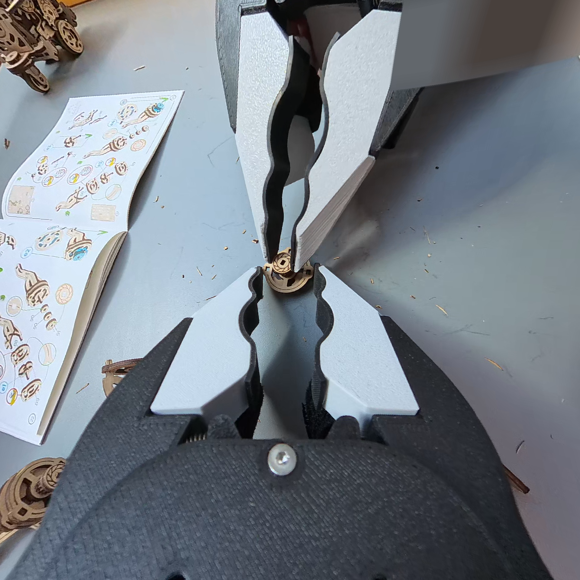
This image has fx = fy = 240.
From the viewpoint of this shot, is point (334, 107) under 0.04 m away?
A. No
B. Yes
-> A
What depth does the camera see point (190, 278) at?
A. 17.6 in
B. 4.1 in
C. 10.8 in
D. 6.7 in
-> D
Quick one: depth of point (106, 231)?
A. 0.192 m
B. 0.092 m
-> A
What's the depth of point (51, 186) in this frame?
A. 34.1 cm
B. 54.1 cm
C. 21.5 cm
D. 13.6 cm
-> C
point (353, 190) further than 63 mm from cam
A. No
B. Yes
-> B
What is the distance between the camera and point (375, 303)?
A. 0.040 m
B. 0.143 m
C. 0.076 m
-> B
